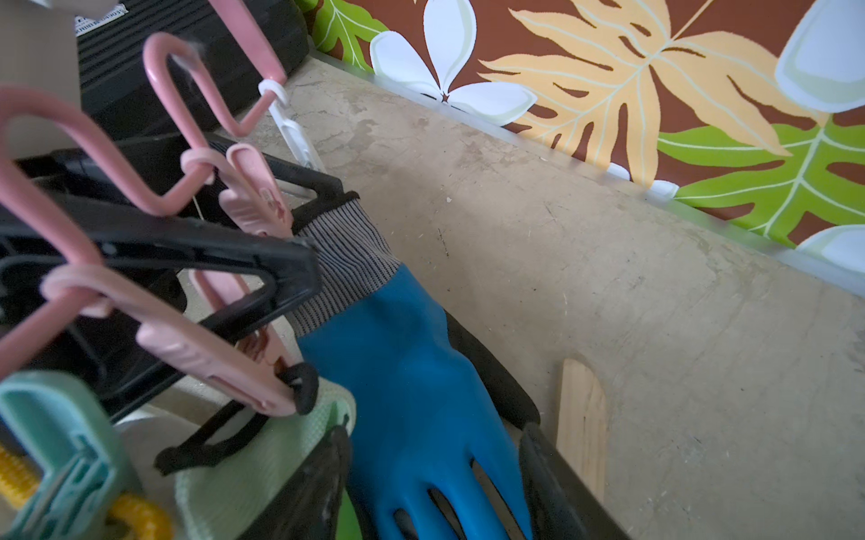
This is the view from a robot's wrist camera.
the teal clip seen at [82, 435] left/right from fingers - 88 millimeters left
